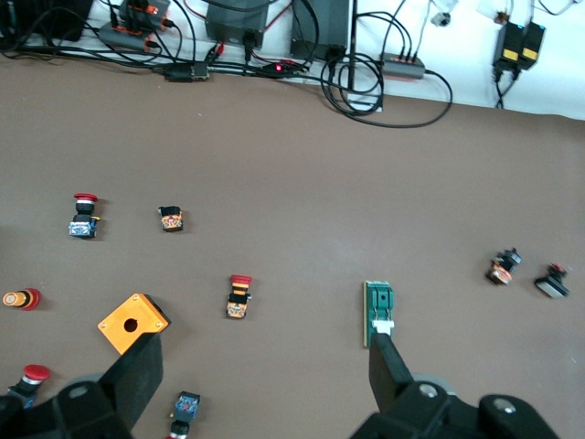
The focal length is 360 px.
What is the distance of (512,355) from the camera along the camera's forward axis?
27.05 inches

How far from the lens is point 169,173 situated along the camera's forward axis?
69.4 centimetres

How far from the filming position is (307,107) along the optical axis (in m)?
0.754

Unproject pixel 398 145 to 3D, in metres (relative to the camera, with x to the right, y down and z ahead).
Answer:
(0.221, -0.167, 0.759)

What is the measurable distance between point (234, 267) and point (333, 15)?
0.569 meters

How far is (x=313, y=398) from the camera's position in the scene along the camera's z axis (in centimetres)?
63.3

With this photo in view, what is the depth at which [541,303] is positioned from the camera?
2.350 ft

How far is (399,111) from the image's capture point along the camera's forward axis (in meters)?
0.776

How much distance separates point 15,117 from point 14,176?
12.2cm

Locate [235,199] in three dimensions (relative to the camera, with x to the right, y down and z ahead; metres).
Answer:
(-0.117, -0.047, 0.696)

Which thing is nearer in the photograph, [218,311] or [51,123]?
[218,311]

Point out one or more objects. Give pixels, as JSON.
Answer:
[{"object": "white block", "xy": [384, 326]}]

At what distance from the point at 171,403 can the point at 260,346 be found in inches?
7.05

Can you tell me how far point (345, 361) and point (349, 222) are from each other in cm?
26.4

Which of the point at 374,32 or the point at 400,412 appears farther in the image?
the point at 374,32

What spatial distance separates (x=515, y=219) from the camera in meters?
0.750

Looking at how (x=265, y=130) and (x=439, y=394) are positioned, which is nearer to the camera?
(x=439, y=394)

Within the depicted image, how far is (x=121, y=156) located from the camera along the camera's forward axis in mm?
691
